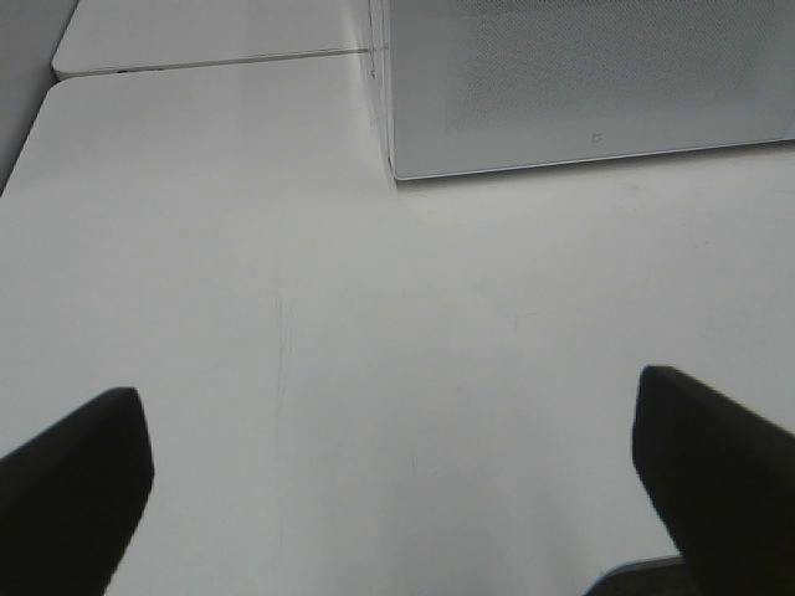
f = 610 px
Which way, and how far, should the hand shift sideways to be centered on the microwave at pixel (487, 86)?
Right by 0.072m.
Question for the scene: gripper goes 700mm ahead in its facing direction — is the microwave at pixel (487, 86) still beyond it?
Nope.
